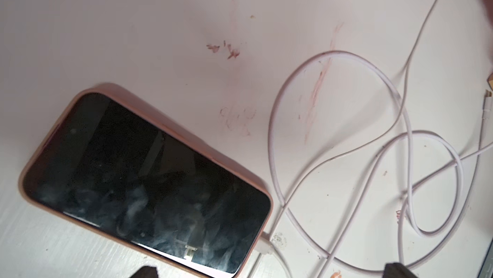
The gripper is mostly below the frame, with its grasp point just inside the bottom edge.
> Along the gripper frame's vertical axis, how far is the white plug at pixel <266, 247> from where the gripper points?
Shift 0.07 meters down.
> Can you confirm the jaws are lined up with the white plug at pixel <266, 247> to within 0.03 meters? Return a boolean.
false
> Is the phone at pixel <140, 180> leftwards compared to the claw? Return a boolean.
true
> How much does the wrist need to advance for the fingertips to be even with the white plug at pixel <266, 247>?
The white plug at pixel <266, 247>: 0.07 meters.
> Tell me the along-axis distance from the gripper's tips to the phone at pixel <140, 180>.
0.07 meters ahead.
